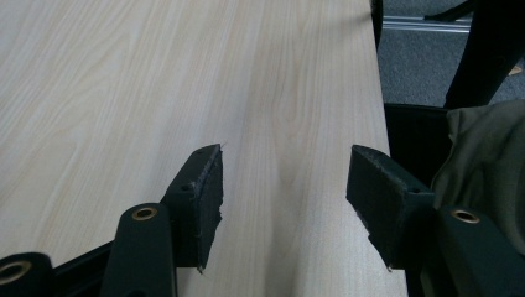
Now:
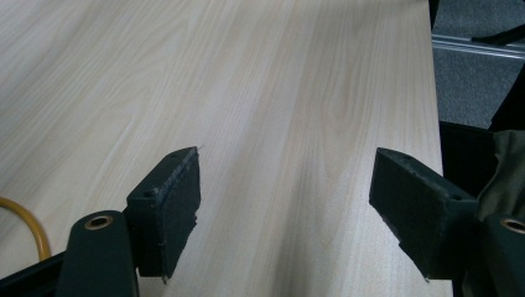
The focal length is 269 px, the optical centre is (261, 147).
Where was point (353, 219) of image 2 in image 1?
[309, 223]
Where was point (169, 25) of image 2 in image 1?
[109, 40]
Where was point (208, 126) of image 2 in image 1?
[158, 146]
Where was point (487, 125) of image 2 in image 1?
[444, 100]
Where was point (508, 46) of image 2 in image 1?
[457, 21]
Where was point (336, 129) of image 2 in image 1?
[287, 133]
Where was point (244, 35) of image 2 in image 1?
[189, 44]
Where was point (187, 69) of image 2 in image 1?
[132, 87]
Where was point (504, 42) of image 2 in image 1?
[454, 18]
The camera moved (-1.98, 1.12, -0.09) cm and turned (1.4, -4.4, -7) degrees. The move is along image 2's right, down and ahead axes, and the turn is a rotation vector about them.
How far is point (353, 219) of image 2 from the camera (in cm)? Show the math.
Same point in image 1: (309, 223)
Lens distortion: small
Without the rotation = (309, 223) rotated by (-1.4, 4.4, 7) degrees = (321, 238)
Parallax in x = 321 - 353 = -32 px
Pixels from centre = 321 - 261 = 60 px
Depth = (focal length · move right - pixels from centre · move ahead) / parallax = (269 · (-1.98) - 60 · (-0.09)) / (-32) = (-532.62 - (-5.4)) / (-32) = -527.22 / (-32) = 16.5 cm
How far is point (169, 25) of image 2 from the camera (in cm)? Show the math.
Same point in image 1: (109, 40)
Lens distortion: small
Without the rotation = (109, 40) rotated by (-1.4, 4.4, 7) degrees = (149, 36)
Parallax in x = 149 - 169 = -20 px
Pixels from centre = 149 - 261 = -112 px
Depth = (focal length · move right - pixels from centre · move ahead) / parallax = (269 · (-1.98) - (-112) · (-0.09)) / (-20) = (-532.62 - 10.08) / (-20) = -542.7 / (-20) = 27.1 cm
